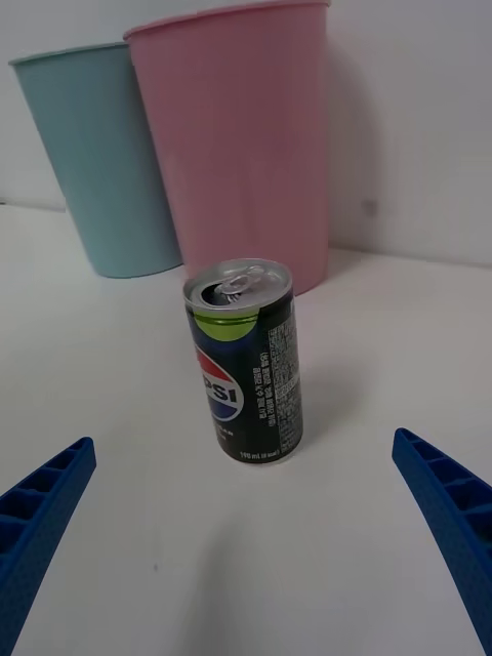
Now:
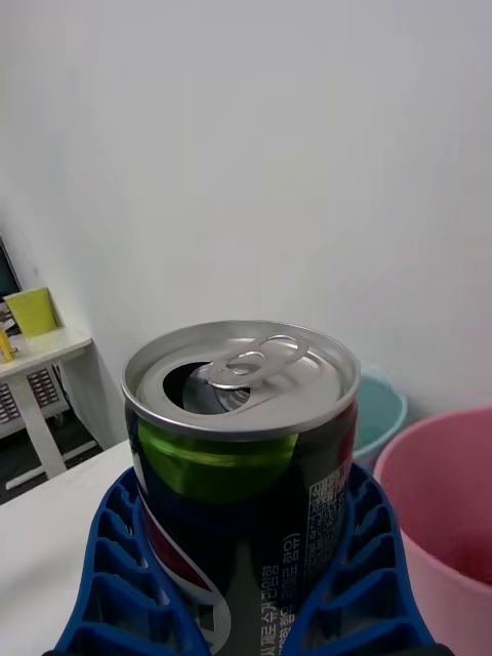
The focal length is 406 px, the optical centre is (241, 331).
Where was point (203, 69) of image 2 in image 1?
out of view
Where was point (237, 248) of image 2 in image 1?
out of view
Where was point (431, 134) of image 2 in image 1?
out of view
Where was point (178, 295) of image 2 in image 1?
out of view
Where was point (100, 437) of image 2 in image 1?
out of view
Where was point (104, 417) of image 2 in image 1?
out of view
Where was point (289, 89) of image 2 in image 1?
out of view
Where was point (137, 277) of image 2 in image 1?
out of view
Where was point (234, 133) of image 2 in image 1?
out of view
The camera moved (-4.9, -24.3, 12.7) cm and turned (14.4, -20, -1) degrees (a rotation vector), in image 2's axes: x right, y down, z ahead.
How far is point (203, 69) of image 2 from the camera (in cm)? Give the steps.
In image 1: out of view, so can't triangulate
Depth by eye ~ 45.6 cm
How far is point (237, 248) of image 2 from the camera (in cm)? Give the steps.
In image 1: out of view, so can't triangulate
Depth by eye ~ 53.0 cm
